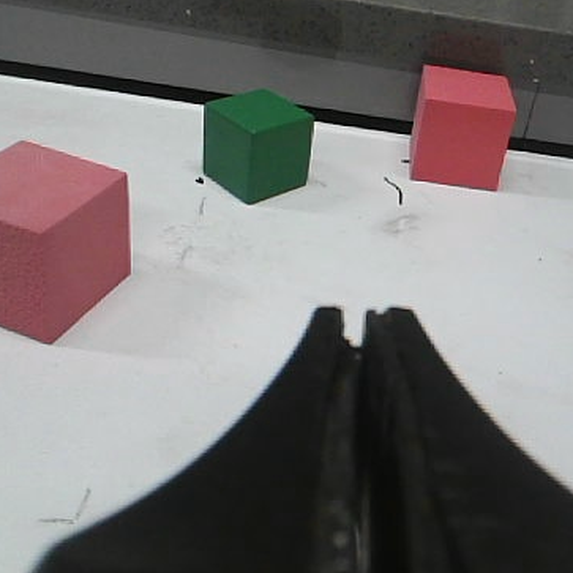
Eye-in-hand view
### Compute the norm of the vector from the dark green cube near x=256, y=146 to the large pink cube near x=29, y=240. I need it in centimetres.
approximately 15.4 centimetres

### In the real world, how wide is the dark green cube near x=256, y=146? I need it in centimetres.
approximately 6.4 centimetres

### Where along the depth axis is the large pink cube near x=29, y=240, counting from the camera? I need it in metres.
approximately 0.314 metres

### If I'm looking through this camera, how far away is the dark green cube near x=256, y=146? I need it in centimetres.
approximately 44.2 centimetres

